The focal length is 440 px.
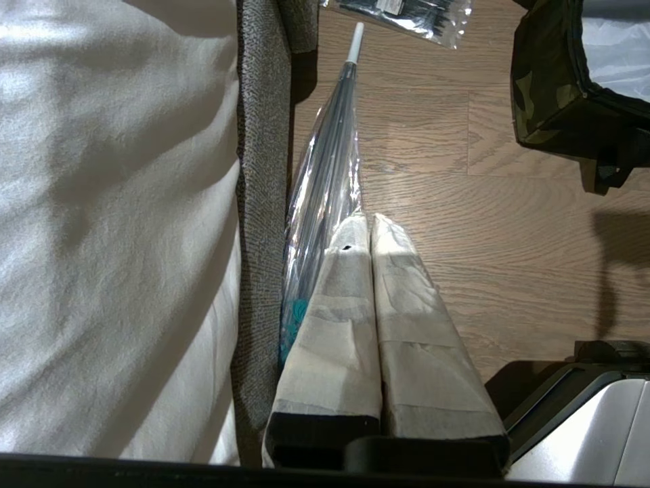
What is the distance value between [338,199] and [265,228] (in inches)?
9.45

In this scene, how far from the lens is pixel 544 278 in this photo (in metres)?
0.634

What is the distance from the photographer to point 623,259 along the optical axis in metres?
0.630

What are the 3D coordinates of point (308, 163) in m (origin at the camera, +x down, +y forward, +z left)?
(-0.117, 0.646, 0.025)

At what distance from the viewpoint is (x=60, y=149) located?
5.74 inches

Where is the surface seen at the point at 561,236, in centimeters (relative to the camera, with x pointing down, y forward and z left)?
(-1.1, 63.7, -34.6)

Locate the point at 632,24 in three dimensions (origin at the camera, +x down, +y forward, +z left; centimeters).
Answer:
(-32.9, 65.5, -46.0)

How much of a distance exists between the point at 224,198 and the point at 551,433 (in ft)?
1.169

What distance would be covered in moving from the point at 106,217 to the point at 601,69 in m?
0.739

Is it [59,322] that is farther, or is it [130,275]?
[130,275]

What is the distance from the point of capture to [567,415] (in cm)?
39.5

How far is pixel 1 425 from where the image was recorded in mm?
125

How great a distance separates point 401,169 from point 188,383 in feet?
1.623

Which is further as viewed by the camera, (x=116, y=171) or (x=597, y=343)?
(x=597, y=343)

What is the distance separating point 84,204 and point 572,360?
0.675 m

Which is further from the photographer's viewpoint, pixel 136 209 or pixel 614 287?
pixel 614 287

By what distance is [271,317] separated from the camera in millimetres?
454

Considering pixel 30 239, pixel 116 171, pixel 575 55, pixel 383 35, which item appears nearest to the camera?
pixel 30 239

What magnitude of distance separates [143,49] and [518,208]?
1.910ft

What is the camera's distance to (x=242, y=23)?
1.119 ft

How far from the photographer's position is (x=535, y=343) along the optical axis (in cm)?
62.9

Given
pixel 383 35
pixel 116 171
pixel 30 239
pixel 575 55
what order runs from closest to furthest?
pixel 30 239, pixel 116 171, pixel 575 55, pixel 383 35

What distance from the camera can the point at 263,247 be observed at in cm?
41.0
